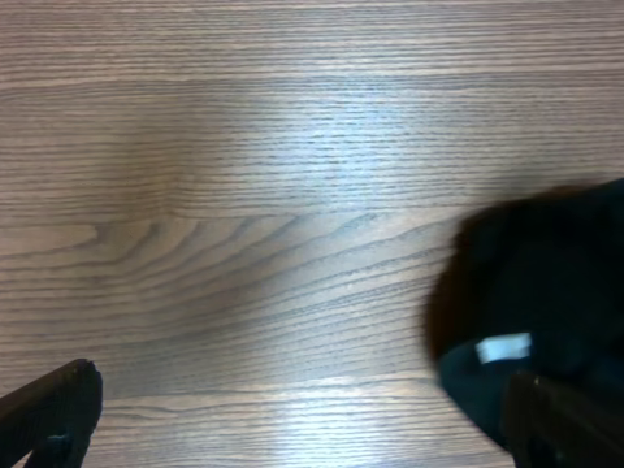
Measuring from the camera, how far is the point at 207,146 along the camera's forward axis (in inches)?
10.75

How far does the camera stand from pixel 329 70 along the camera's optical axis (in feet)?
0.905

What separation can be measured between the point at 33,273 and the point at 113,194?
75 millimetres

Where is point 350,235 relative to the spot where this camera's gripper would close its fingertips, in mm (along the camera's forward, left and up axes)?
(198, -29, 33)

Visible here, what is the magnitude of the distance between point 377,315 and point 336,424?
0.290 ft

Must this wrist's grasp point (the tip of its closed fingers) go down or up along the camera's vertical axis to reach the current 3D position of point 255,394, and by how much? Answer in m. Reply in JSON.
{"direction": "down", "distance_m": 0.081}

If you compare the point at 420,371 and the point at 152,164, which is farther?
the point at 420,371

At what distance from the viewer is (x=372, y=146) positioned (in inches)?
11.27

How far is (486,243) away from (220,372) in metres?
0.208

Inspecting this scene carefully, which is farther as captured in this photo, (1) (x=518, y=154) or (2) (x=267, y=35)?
(1) (x=518, y=154)

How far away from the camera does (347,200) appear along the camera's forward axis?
11.40 inches

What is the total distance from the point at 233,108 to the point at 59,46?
11.1 centimetres

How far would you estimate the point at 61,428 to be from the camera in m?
0.080

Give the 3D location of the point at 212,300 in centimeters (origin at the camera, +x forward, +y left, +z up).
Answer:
(28.8, 6.8, -4.6)

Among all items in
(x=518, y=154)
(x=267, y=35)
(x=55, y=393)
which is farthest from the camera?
(x=518, y=154)

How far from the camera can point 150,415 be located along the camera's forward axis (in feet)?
0.964

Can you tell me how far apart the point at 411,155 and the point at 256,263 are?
0.423 feet

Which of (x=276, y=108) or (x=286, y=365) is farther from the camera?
(x=286, y=365)

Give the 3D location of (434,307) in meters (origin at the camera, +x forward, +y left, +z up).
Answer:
(0.308, -0.089, -0.053)

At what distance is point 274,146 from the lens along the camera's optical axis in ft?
0.914

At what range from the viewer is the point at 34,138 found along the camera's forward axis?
0.260m

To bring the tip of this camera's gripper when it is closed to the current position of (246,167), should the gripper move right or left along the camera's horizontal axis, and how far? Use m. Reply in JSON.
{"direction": "left", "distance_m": 0.041}

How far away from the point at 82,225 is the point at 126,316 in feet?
0.219

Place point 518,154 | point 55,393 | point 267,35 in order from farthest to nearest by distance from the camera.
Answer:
point 518,154, point 267,35, point 55,393

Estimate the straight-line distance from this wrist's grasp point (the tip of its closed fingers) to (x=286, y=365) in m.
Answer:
0.215

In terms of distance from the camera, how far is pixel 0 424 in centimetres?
6.4

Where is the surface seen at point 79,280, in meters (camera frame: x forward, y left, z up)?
(0.275, 0.153, -0.030)
